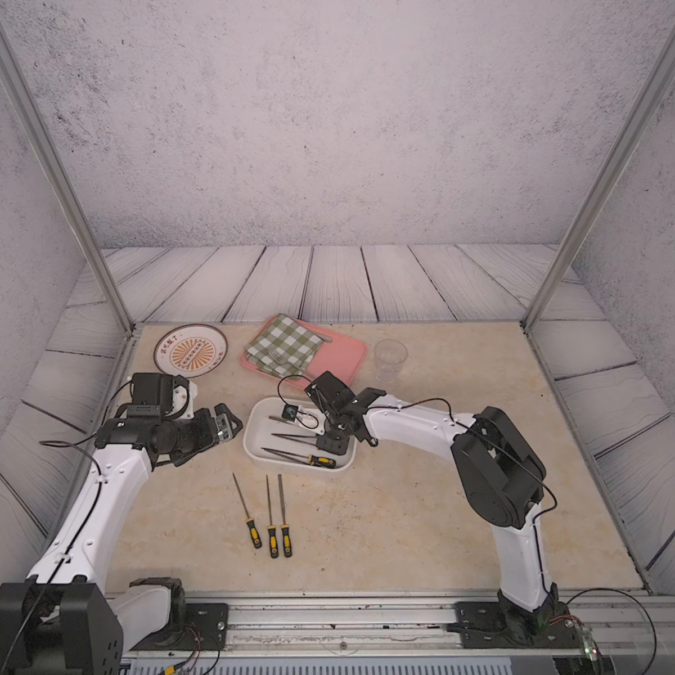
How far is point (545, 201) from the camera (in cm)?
98.6
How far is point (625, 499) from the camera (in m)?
0.913
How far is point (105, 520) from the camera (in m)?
0.461
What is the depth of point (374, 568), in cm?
81.7
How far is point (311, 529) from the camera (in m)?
0.862
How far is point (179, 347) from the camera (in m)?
1.175
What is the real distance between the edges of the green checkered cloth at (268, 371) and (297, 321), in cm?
17.6
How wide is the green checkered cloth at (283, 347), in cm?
17.9
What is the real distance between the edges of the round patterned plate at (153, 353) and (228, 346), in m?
0.203
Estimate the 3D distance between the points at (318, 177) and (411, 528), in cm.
77.8
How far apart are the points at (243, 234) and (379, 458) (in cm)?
63.1
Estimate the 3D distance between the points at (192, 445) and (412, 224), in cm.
72.8
